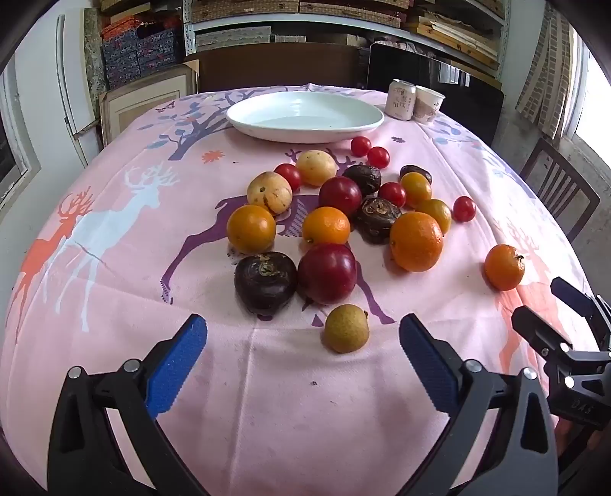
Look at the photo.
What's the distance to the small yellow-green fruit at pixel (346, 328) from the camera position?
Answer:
12.5 cm
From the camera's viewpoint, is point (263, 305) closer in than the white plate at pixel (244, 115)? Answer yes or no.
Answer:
Yes
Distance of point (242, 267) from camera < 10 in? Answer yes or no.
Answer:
Yes
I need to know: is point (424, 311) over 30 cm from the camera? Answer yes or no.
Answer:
No
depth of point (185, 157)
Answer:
28.1 cm
